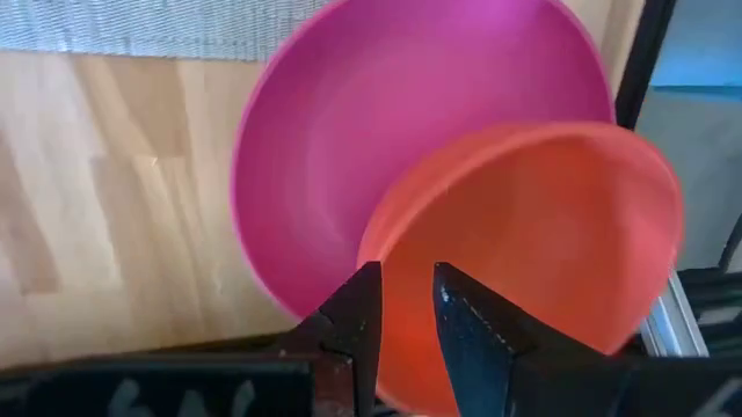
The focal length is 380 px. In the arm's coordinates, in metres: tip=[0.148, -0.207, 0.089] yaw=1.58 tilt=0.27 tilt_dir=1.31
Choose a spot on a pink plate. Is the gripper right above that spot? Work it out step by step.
Pink plate: at (383, 127)
Spot straight below the gripper: (346, 177)
Gap right in the picture ≈ 0.018 m
Gap up in the picture ≈ 0.025 m
Picture right, in the arm's axes = (cos(yaw), sin(yaw)) = (cos(1.58), sin(1.58)) = (-0.009, 1.000)
Picture up, in the arm's axes = (-sin(yaw), cos(yaw)) = (-1.000, -0.009)
Move = gap right × picture right + gap up × picture up = 0.018 × (-0.009, 1.000) + 0.025 × (-1.000, -0.009) = (-0.025, 0.018) m
New position = tip + move = (0.148, -0.207) + (-0.025, 0.018) = (0.123, -0.189) m
Distance to move = √((-0.025)² + 0.018²) = 0.031 m
Lined up (within 0.02 m)? 0.031 ≥ 0.02, so no
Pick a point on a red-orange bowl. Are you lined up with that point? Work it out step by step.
Red-orange bowl: at (533, 255)
Spot straight below the gripper: (346, 177)
Gap right in the picture ≈ 0.092 m
Gap up in the picture ≈ -0.040 m
Picture right, in the arm's axes = (cos(yaw), sin(yaw)) = (cos(1.58), sin(1.58)) = (-0.009, 1.000)
Picture up, in the arm's axes = (-sin(yaw), cos(yaw)) = (-1.000, -0.009)
Move = gap right × picture right + gap up × picture up = 0.092 × (-0.009, 1.000) + (-0.040) × (-1.000, -0.009) = (0.039, 0.092) m
New position = tip + move = (0.148, -0.207) + (0.039, 0.092) = (0.187, -0.115) m
Distance to move = √(0.039² + 0.092²) = 0.100 m
Lined up (within 0.02 m)? 0.100 ≥ 0.02, so no
